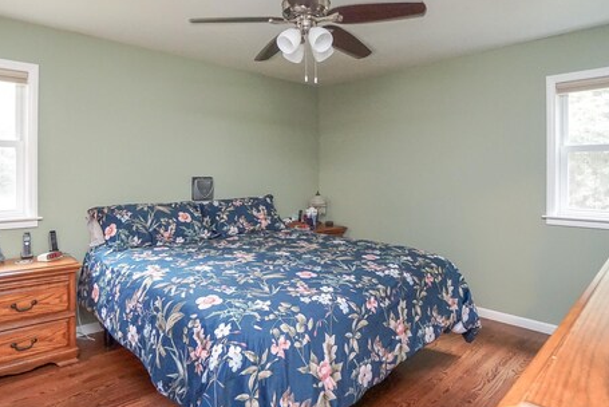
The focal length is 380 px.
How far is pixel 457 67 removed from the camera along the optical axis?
356 cm

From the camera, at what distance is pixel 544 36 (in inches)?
119

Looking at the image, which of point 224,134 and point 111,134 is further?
point 224,134

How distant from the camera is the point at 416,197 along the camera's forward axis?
13.0 ft

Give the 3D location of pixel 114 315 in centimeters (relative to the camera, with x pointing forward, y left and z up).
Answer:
(229, 114, -66)

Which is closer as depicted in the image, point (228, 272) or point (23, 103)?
point (228, 272)

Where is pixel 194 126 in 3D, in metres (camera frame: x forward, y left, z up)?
(3.65, 1.09, 0.77)

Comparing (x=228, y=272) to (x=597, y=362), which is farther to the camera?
(x=228, y=272)

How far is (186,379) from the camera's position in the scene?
5.49ft

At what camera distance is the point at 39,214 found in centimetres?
279

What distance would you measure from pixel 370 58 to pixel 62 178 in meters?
2.88

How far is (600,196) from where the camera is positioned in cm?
306

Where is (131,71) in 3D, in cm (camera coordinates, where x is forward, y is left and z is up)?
(318, 152, 116)

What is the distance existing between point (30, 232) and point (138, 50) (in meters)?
1.73

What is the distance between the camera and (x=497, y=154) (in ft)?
11.2

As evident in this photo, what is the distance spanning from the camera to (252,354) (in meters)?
1.50

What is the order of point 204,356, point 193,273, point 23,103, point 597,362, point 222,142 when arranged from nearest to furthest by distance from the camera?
point 597,362
point 204,356
point 193,273
point 23,103
point 222,142

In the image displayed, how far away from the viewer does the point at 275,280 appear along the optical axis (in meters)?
2.05

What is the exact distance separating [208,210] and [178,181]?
17.0 inches

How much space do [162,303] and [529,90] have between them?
323 centimetres

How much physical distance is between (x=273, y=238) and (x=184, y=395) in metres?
1.68

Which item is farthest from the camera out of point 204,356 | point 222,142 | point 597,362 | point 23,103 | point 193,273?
point 222,142

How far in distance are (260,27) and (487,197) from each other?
248cm
